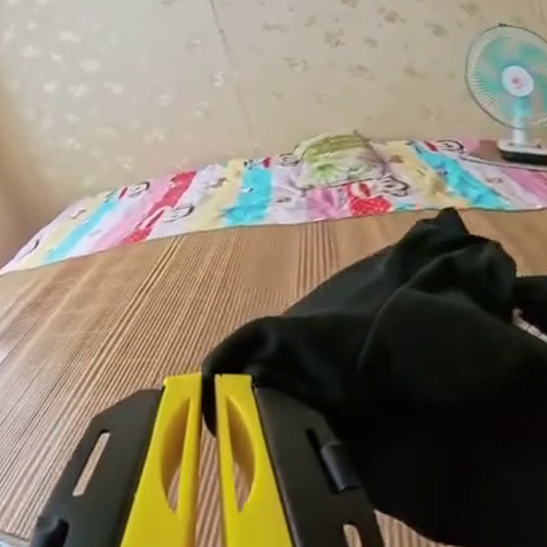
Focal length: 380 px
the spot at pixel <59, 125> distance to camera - 1.79 metres
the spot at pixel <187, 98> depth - 1.74 metres
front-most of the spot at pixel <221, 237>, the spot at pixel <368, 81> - the spot at pixel <221, 237>
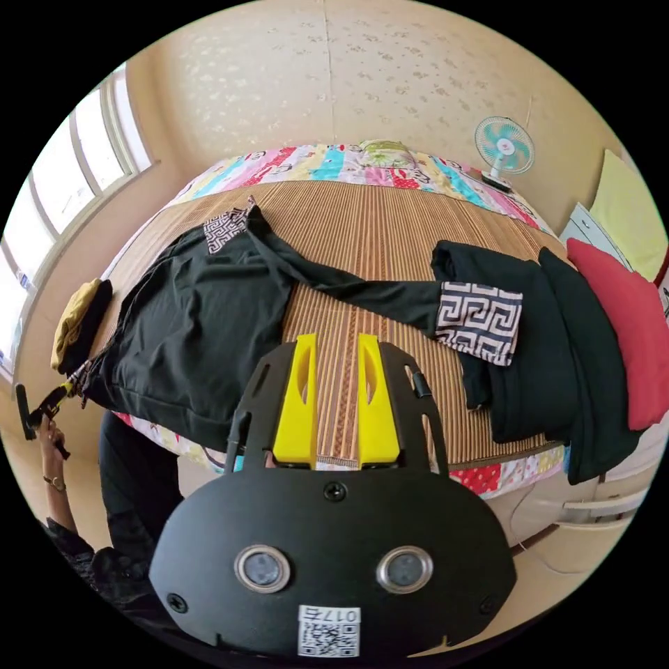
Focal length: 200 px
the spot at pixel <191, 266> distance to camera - 0.42 metres
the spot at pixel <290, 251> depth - 0.39 metres
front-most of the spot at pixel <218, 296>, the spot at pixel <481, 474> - the spot at pixel <481, 474>
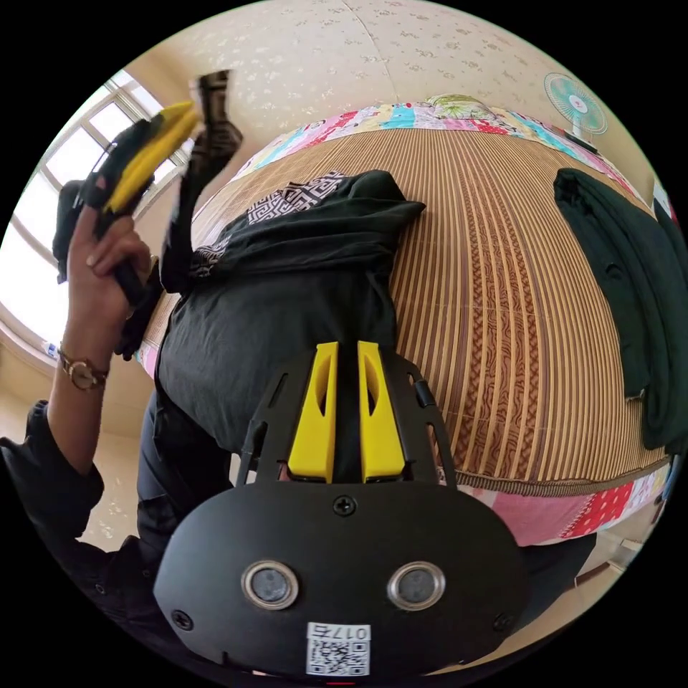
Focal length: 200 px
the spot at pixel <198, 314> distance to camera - 0.32 metres
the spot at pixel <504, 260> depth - 0.18 metres
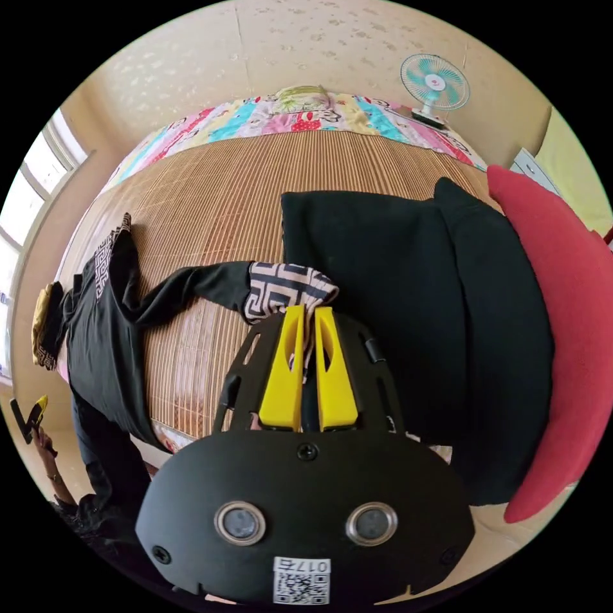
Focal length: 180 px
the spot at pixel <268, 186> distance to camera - 0.40 metres
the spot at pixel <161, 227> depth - 0.38 metres
